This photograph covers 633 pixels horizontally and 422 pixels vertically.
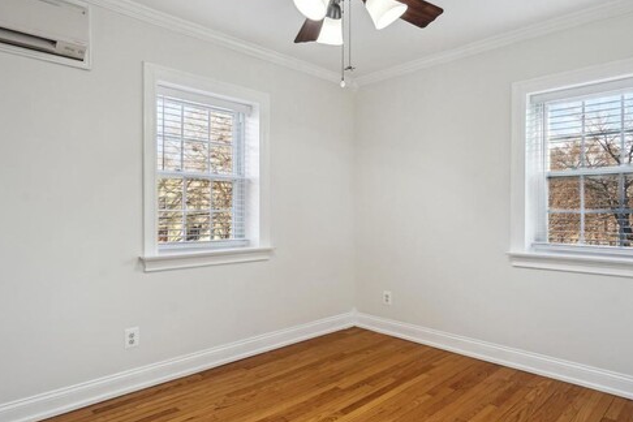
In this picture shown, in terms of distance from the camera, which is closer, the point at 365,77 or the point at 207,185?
the point at 207,185

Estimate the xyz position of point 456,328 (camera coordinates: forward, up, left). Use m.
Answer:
(3.66, -1.01, -1.20)

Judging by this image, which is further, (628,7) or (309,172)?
(309,172)

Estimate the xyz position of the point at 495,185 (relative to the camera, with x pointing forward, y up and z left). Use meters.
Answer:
(3.43, 0.21, -1.45)

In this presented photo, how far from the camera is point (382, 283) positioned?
167 inches

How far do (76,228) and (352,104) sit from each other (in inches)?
113

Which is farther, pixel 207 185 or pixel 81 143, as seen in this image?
pixel 207 185

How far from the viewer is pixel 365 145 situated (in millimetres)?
4383

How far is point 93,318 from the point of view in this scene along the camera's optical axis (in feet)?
8.97

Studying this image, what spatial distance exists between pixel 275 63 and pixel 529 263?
8.75ft

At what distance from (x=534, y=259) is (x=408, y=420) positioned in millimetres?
1568

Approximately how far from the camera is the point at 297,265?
3967mm

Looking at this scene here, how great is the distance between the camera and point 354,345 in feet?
12.5

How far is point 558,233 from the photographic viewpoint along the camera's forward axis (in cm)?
319

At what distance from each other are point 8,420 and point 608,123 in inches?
164

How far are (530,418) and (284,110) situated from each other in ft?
9.69

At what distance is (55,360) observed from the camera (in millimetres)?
2580

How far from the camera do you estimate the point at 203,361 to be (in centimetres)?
327

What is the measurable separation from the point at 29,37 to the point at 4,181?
84 centimetres

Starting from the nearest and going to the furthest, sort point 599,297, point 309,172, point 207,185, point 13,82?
1. point 13,82
2. point 599,297
3. point 207,185
4. point 309,172

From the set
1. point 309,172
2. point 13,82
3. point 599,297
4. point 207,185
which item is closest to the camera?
point 13,82

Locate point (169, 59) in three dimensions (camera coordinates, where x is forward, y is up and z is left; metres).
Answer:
(3.10, 1.10, 1.06)

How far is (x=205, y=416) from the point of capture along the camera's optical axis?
2.55m
